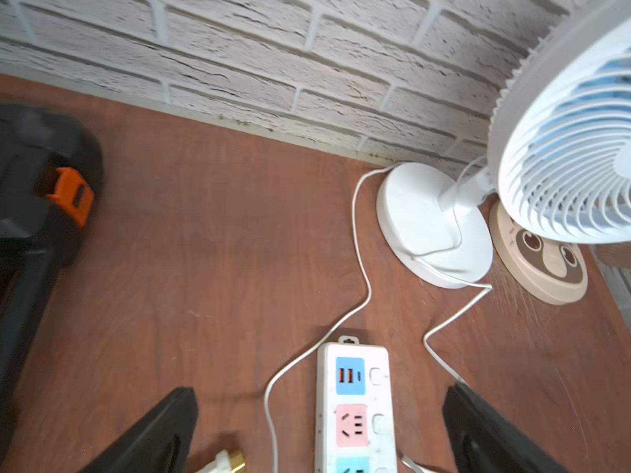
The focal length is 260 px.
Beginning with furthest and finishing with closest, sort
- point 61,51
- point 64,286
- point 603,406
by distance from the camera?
1. point 603,406
2. point 61,51
3. point 64,286

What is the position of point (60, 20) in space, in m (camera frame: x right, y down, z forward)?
(-0.289, -0.230, 0.312)

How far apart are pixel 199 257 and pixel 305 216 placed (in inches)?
5.56

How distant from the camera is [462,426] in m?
0.087

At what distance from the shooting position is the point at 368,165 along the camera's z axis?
1.460 ft

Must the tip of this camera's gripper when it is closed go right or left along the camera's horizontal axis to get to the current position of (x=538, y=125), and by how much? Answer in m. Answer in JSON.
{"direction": "right", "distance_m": 0.178}

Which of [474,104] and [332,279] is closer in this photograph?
[332,279]

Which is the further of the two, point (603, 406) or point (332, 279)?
point (603, 406)

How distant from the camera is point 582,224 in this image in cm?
28.5

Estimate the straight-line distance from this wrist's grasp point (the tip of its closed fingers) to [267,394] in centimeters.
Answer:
20.4

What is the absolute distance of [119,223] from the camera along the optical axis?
295 millimetres

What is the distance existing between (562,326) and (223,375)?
0.527m

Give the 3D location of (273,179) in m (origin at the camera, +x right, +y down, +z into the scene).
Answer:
(-0.059, -0.074, 0.376)

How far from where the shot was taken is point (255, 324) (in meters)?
0.292

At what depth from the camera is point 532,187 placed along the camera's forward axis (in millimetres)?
256

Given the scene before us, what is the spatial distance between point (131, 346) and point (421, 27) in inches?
17.86

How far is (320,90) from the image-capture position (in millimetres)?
387

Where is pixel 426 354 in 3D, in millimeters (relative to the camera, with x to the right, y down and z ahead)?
(144, 143, 337)

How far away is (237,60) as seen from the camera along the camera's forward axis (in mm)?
351

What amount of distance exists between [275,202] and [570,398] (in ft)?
1.664

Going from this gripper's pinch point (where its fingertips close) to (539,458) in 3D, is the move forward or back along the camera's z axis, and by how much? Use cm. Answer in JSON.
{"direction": "back", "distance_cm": 3.4}

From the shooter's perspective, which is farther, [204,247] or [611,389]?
[611,389]

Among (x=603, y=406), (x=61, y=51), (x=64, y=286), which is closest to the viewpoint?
(x=64, y=286)

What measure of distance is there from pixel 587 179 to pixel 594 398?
1.158 ft

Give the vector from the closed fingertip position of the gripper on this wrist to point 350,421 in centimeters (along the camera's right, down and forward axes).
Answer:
(3.0, 11.8, 16.2)

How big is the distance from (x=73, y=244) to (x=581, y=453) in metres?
0.653

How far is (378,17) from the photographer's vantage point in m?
0.310
